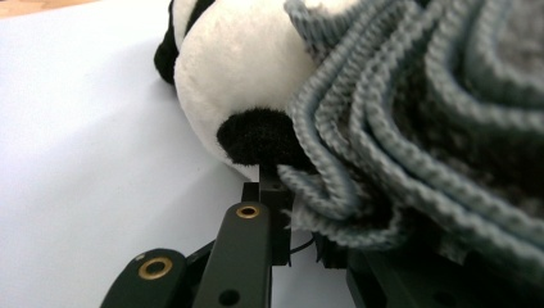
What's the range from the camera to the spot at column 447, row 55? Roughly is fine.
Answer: 57 mm
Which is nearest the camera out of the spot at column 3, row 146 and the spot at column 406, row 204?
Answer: The spot at column 406, row 204
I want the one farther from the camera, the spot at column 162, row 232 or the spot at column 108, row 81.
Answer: The spot at column 108, row 81
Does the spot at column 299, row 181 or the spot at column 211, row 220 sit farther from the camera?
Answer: The spot at column 211, row 220
